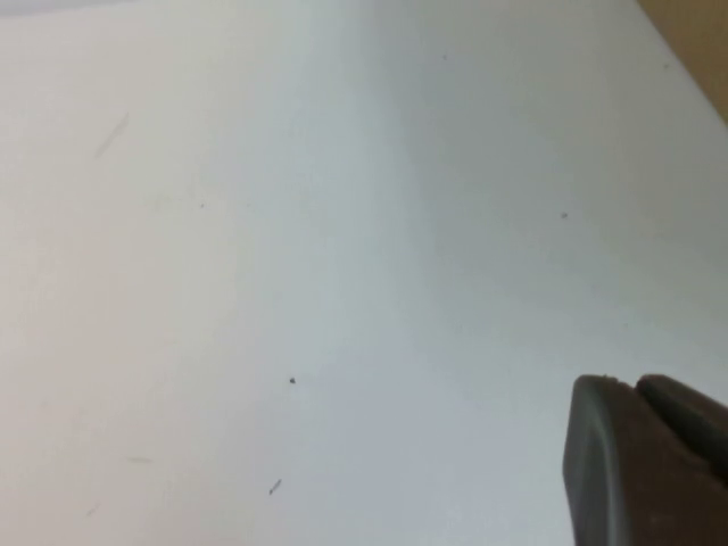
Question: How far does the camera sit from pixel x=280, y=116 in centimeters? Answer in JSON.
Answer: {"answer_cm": 33.4}

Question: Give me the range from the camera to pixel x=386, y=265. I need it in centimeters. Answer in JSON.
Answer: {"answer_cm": 27.4}

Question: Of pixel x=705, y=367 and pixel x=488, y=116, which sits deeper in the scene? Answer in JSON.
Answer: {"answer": "pixel x=488, y=116"}

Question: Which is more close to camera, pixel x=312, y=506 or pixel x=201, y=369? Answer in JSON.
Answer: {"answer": "pixel x=312, y=506"}

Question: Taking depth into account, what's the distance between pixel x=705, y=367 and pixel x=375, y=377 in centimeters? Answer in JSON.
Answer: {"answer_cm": 10.7}

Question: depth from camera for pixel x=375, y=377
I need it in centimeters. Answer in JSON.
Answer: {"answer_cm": 23.5}

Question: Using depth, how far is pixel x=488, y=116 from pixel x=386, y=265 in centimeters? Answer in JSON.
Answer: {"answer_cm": 10.0}

